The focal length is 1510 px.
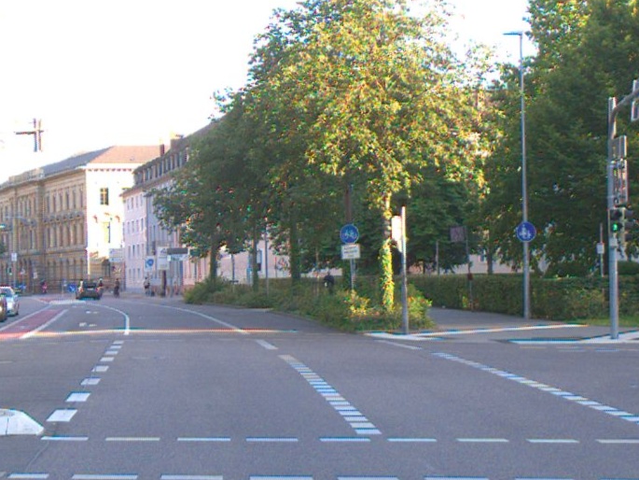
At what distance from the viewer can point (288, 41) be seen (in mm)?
50773

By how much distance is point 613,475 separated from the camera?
40.5 ft

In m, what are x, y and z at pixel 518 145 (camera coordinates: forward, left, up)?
(54.28, -7.06, 3.22)

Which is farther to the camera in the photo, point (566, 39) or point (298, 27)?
point (566, 39)

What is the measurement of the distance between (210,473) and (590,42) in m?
36.8

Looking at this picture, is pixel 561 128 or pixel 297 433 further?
pixel 561 128

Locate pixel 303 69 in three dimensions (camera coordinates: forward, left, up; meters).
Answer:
(43.28, 0.46, 4.65)

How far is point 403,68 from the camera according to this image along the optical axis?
41992 millimetres

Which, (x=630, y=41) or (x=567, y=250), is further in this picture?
(x=567, y=250)

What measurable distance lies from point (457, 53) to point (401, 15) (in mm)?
3205

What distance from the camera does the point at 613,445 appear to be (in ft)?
47.4

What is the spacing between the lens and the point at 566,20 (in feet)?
180

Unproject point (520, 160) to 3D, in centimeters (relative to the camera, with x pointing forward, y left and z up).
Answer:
(5299, -696, 264)

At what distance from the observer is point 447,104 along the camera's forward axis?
42.1 metres

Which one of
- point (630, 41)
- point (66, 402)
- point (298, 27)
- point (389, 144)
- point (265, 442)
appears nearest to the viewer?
point (265, 442)

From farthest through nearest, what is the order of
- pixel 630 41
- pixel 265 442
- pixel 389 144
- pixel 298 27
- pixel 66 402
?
1. pixel 298 27
2. pixel 630 41
3. pixel 389 144
4. pixel 66 402
5. pixel 265 442

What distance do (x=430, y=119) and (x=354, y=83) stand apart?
13.4ft

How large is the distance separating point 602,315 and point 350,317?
7.49 metres

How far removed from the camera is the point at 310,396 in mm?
20299

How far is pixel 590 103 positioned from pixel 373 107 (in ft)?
32.3

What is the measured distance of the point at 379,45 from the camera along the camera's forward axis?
4466 cm

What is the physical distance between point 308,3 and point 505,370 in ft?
96.1

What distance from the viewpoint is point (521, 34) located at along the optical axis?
4793 cm
